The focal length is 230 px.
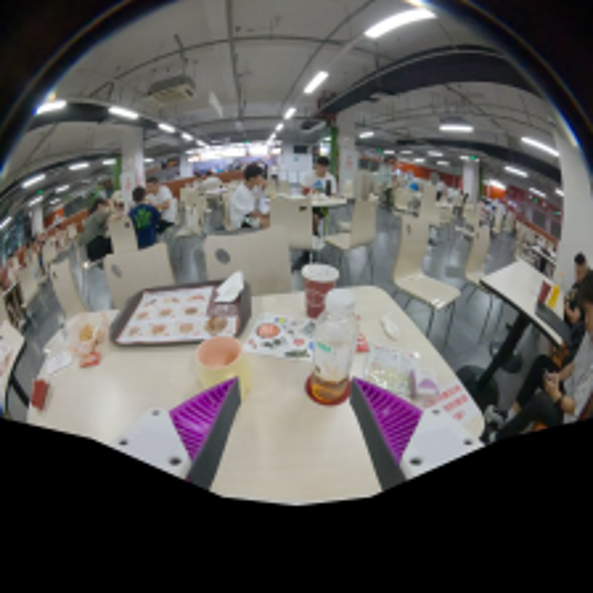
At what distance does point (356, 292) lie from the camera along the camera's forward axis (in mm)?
718

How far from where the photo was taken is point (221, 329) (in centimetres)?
55.4

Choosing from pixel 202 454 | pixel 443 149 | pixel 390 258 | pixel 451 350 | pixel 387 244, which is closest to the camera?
pixel 202 454

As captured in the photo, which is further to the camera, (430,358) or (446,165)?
(446,165)

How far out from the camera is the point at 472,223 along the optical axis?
398.4 centimetres

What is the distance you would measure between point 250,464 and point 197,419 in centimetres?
27.0

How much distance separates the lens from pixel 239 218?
7.876 ft

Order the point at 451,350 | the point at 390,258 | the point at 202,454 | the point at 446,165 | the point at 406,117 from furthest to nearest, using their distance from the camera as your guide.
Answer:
the point at 446,165 → the point at 406,117 → the point at 390,258 → the point at 451,350 → the point at 202,454

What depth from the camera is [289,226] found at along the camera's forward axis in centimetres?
183.6

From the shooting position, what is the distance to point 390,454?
7.0cm

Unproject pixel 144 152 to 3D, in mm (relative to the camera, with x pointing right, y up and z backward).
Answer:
(-5076, 4769, -5192)

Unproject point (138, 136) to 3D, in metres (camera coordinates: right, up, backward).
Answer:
(-4.669, 4.709, -4.210)

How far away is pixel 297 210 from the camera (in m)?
1.780

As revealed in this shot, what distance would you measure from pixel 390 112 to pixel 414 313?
20.105ft

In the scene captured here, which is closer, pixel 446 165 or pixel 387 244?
pixel 387 244

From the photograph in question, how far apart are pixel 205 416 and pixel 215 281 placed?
0.689 meters

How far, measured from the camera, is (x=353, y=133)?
5582mm

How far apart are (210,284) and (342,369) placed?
55.7cm

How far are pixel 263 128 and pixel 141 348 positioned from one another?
8.259 meters

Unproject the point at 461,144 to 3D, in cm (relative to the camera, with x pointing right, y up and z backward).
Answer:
(518.2, 475.4, -449.1)

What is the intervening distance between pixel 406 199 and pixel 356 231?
3.658m

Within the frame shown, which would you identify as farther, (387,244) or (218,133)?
(218,133)

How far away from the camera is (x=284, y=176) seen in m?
7.102
